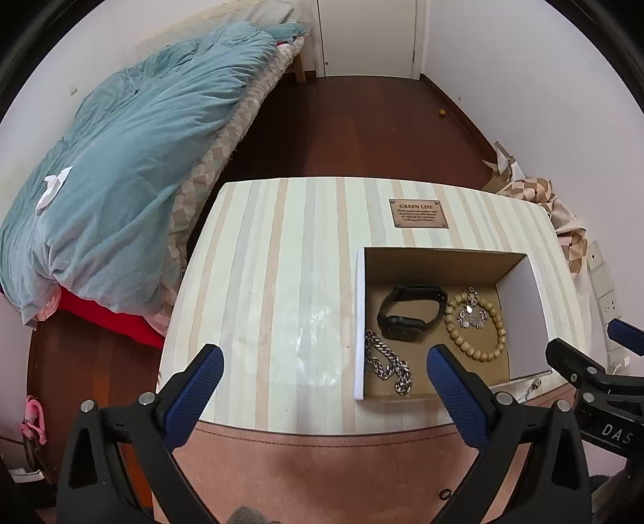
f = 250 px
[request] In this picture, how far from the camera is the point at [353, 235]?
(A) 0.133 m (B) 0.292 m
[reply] B
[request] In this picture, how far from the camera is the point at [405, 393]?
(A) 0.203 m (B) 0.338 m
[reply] A
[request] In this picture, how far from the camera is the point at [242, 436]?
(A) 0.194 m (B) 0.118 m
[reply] A
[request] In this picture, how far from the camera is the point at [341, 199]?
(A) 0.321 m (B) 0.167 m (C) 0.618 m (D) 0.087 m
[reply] A
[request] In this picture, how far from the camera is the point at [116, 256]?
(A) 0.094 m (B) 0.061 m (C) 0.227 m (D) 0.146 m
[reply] C
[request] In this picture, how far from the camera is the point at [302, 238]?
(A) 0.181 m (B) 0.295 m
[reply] B
